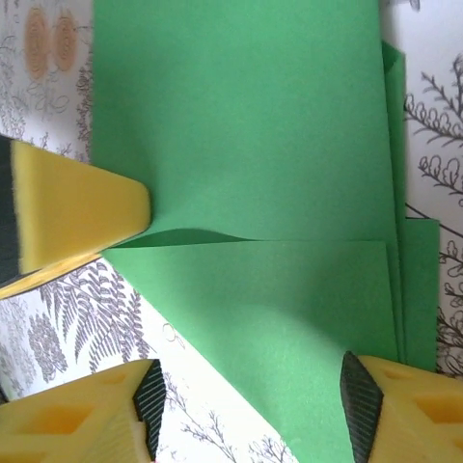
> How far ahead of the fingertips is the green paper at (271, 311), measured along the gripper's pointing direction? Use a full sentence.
Projected onto the approach axis, the distance from the fingertips to the green paper at (271, 311) comes to 21 millimeters.
